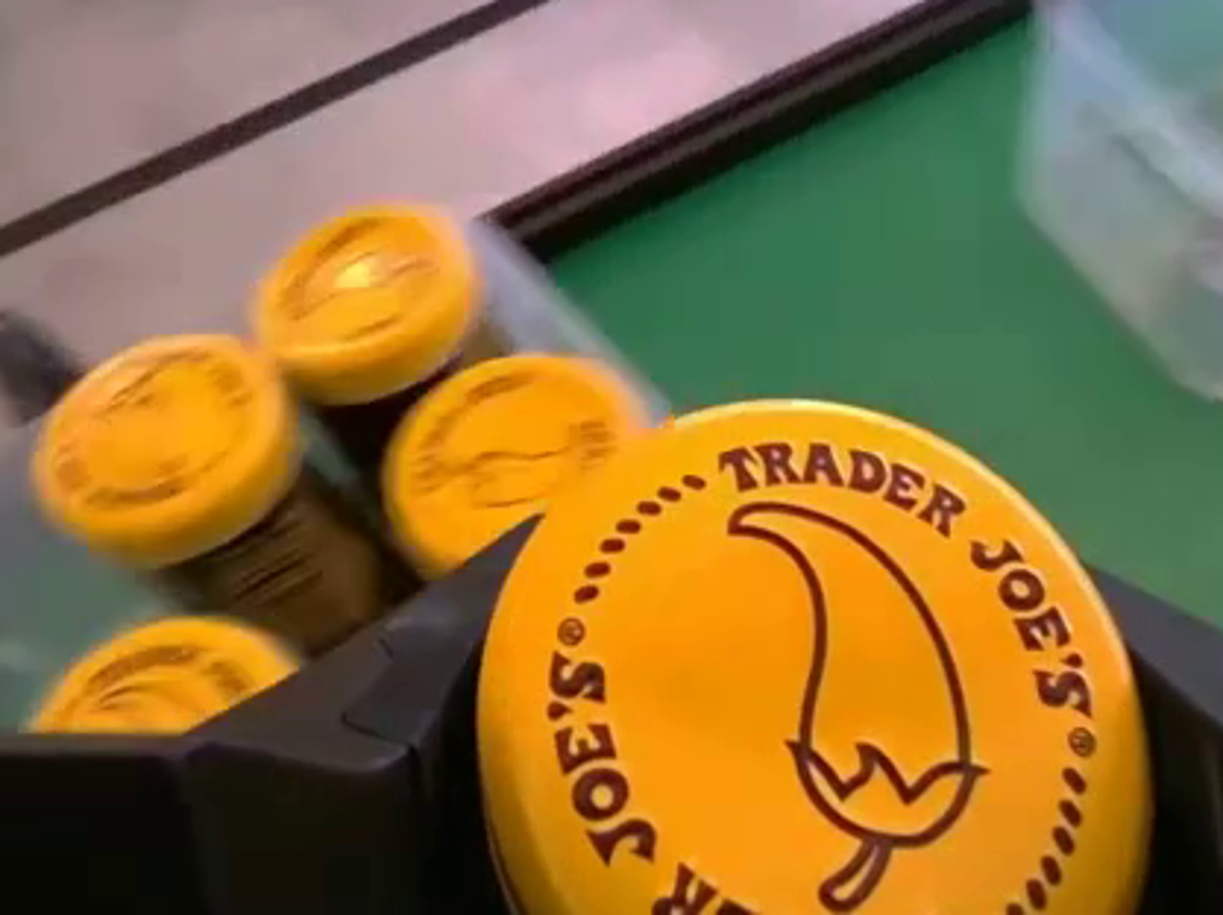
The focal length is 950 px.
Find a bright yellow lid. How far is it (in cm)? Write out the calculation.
Position in the image: (810, 714)
Endpoints: (485, 661), (1127, 661)
Apparent size = 1127 − 485 = 642 px
True size ≈ 4.7 cm
Distance = focal length × true size / apparent size = 950 × 4.7 / 642 = 7.0 cm
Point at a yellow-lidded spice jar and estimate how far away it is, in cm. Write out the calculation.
Position in the image: (529, 417)
Endpoints: (387, 514), (608, 369)
Apparent size = √((608 − 387)² + (514 − 369)²) = 264 px
True size ≈ 5.2 cm
Distance = focal length × true size / apparent size = 950 × 5.2 / 264 = 18.7 cm
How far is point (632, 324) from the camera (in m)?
0.34
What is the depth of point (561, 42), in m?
1.64
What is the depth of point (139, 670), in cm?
16.8
